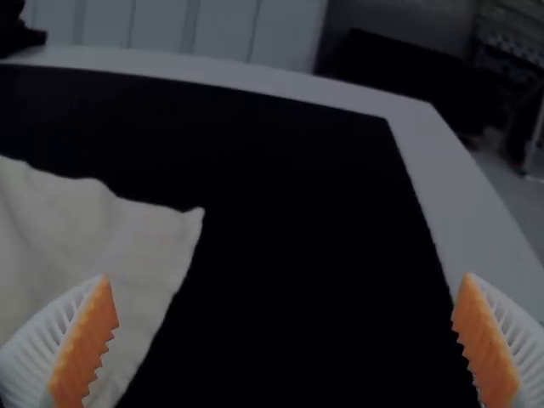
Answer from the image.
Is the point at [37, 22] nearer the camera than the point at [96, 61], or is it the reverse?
the point at [96, 61]
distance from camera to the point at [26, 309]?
approximately 0.3 m
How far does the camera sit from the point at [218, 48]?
approximately 3.5 m
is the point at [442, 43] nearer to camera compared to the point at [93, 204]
no
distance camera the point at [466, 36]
approximately 3.7 m
